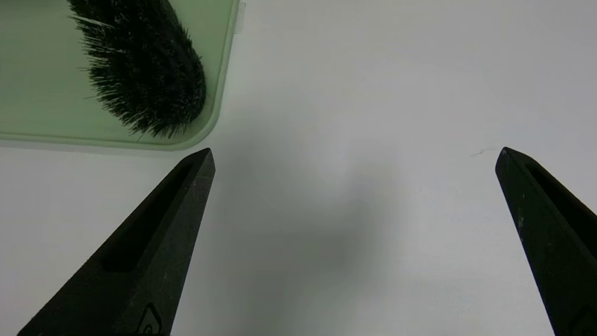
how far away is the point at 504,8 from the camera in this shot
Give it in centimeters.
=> 29.5
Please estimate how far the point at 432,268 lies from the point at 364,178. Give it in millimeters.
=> 77
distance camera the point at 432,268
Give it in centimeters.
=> 24.3
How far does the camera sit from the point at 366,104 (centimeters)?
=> 28.2
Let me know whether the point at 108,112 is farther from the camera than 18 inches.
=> nope
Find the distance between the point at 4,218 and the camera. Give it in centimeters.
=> 28.3
